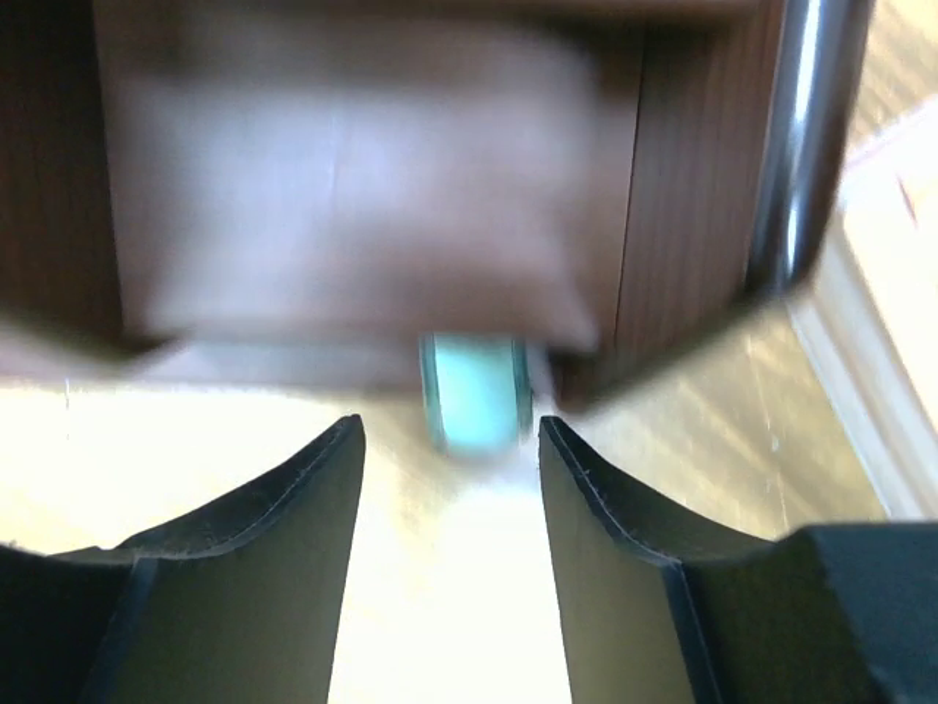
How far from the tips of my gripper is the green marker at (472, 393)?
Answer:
Something like 21 mm.
